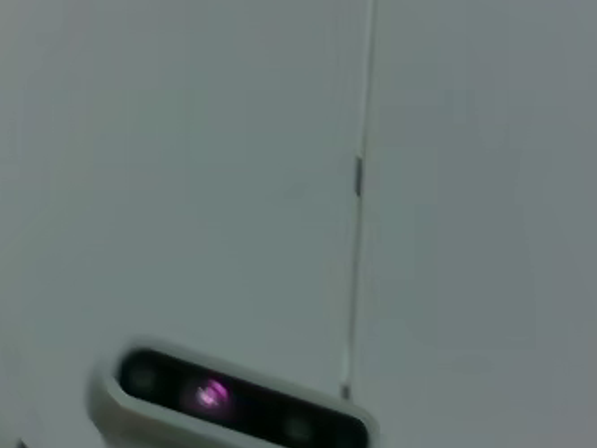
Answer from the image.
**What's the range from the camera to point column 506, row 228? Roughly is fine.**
29 in or so.

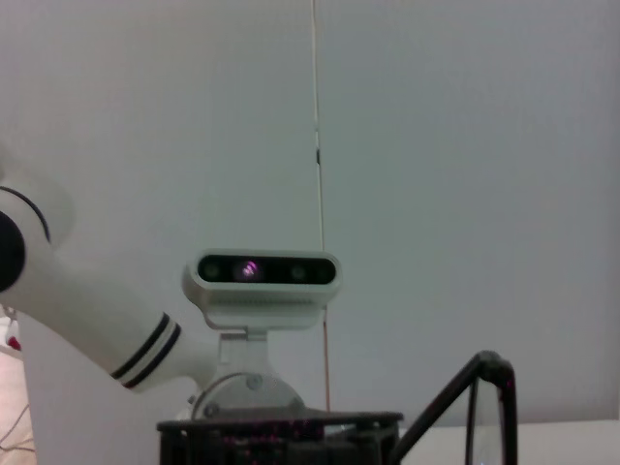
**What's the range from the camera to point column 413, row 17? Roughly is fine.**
28 in or so.

